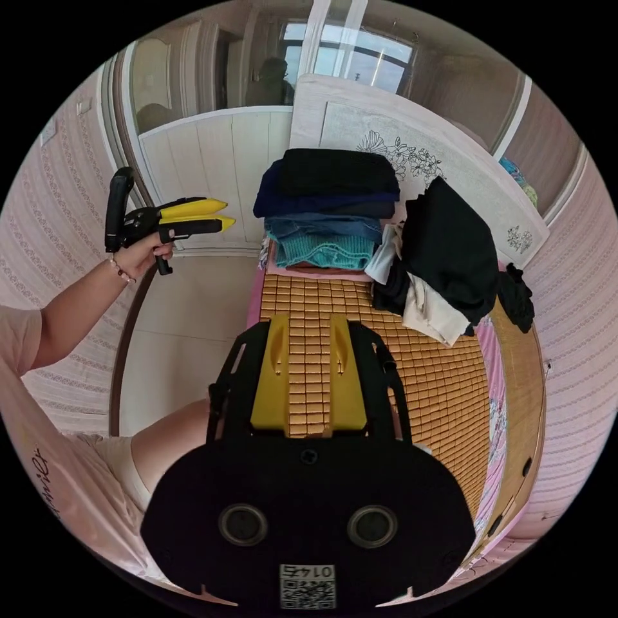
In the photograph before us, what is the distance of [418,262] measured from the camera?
1.050 feet

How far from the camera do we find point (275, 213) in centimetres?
36.6
